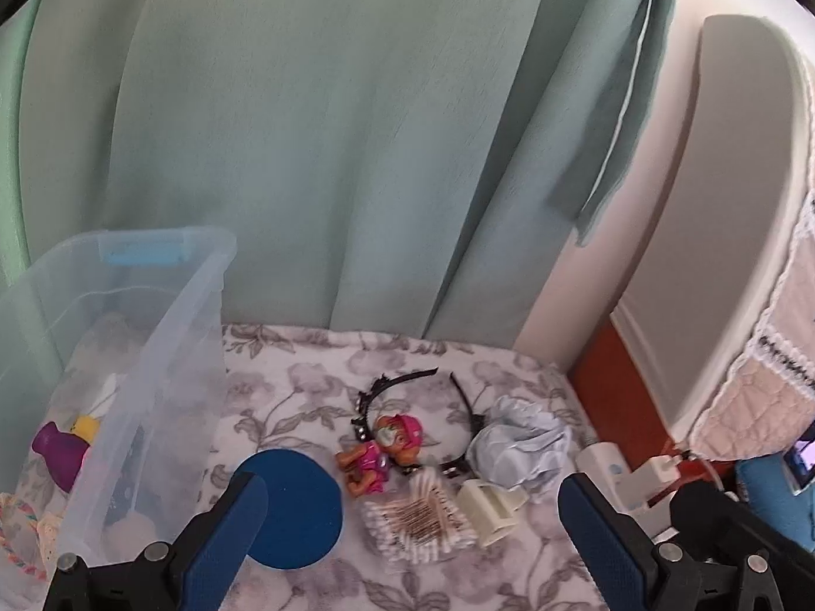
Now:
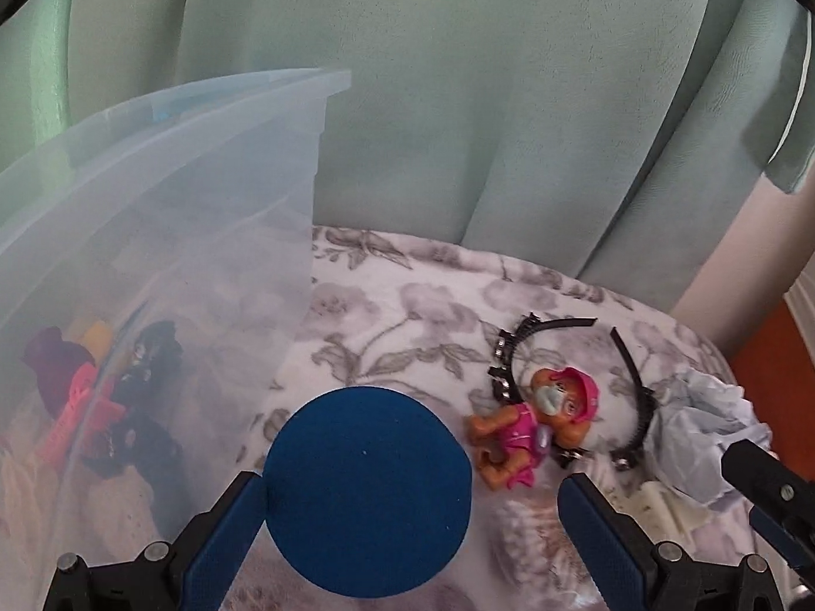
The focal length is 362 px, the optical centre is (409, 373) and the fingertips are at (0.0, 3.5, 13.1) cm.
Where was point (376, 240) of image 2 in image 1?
[267, 333]
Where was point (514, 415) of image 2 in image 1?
[364, 449]
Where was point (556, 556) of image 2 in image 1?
[400, 532]
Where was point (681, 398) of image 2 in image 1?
[497, 418]
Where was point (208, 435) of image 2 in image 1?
[175, 487]
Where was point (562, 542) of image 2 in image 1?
[404, 524]
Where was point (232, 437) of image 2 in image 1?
[192, 486]
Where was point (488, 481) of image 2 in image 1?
[352, 492]
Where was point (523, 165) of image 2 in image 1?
[363, 269]
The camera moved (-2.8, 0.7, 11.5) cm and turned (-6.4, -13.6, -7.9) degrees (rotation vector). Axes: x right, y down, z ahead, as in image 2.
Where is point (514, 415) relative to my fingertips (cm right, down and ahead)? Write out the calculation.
Match in image 1: (364, 449)
Lens distortion: too large to triangulate
Estimated depth ≈ 18.1 cm
Right of the camera = (x - centre x) * depth / focal length = (514 - 409) * 18.1 / 362 = 5.3 cm
Down from the camera = (y - centre y) * depth / focal length = (415 - 373) * 18.1 / 362 = 2.1 cm
Offset = (right, down, depth) - fingertips = (5.3, 2.1, 18.1) - (0.0, 3.5, 13.1) = (5.3, -1.4, 5.0) cm
Between the fingers? no
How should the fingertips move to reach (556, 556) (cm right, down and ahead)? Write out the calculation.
Match in image 1: (400, 532)
Lens distortion: too large to triangulate
Estimated depth ≈ 13.7 cm
Right of the camera ≈ 6.5 cm
Down from the camera ≈ 8.1 cm
Offset = (right, down, depth) - fingertips = (6.5, 8.1, 13.7) - (0.0, 3.5, 13.1) = (6.5, 4.6, 0.6) cm
Between the fingers? no
